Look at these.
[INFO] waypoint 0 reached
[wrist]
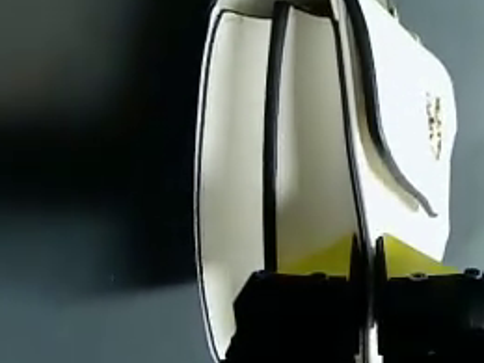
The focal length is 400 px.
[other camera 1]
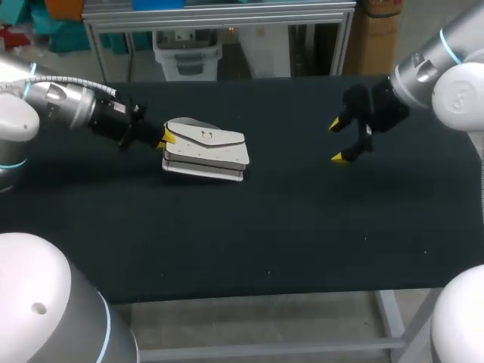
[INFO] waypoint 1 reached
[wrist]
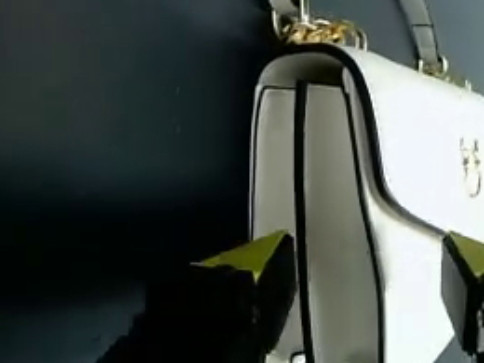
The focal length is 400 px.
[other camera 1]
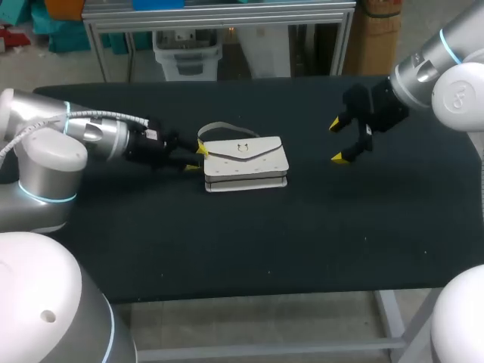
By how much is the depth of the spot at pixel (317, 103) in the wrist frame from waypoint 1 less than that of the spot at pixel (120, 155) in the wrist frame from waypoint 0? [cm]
4.0 centimeters
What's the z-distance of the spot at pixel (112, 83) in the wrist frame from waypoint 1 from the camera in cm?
11.1 centimeters
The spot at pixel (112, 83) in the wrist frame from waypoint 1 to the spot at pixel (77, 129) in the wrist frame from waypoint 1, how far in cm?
1.8 centimeters
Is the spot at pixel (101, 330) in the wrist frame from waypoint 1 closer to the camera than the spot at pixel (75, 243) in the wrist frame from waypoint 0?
yes
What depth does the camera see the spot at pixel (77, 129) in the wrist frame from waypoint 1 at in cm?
10.6 centimeters
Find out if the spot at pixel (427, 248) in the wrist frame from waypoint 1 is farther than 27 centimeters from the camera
no
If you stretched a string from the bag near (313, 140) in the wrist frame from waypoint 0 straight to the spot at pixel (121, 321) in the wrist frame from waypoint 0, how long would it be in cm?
12.4 centimeters
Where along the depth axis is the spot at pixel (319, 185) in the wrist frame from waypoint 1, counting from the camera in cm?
11.8 centimeters
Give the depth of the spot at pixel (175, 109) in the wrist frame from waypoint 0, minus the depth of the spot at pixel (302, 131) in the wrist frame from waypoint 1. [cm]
4.8 centimeters
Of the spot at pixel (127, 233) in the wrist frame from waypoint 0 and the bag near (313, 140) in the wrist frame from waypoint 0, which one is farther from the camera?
the spot at pixel (127, 233) in the wrist frame from waypoint 0
